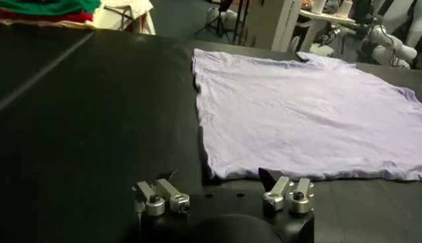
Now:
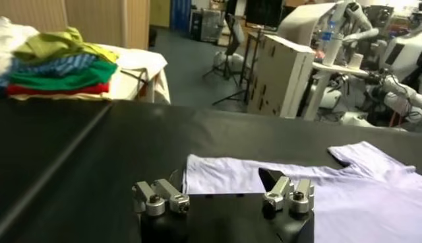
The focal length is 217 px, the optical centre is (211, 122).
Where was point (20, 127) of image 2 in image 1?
[9, 44]
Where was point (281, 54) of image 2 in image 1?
[270, 2]
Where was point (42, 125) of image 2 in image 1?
[30, 44]
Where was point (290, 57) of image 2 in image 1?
[278, 3]
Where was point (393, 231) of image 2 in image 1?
[332, 119]
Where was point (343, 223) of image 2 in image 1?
[292, 114]
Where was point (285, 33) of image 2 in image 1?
out of view
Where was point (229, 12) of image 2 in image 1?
out of view
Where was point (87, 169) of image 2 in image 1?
[74, 73]
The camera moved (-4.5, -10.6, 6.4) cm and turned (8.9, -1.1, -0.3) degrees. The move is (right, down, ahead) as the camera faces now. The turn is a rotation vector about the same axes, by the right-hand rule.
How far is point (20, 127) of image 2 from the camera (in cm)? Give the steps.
Same point in image 1: (9, 44)
Lens distortion: small
With the camera's turn undone = (9, 44) rotated by (-8.9, 1.1, 0.3) degrees = (25, 80)
Parallax in y = 80 - 127 = -47 px
Pixels from centre = 80 - 122 = -42 px
Depth = (focal length · move down - pixels from centre · move ahead) / parallax = (217 · (-10.6) - (-42) · 6.4) / (-47) = (-2300.2 - (-268.8)) / (-47) = -2031.4 / (-47) = 43.2 cm
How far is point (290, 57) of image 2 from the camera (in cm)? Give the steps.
Same point in image 1: (278, 3)
Lens distortion: small
With the camera's turn undone = (278, 3) rotated by (-8.9, 1.1, 0.3) degrees = (278, 43)
Parallax in y = 43 - 57 = -14 px
Pixels from centre = 43 - 122 = -79 px
Depth = (focal length · move down - pixels from centre · move ahead) / parallax = (217 · (-10.6) - (-79) · 6.4) / (-14) = (-2300.2 - (-505.6)) / (-14) = -1794.6 / (-14) = 128.2 cm
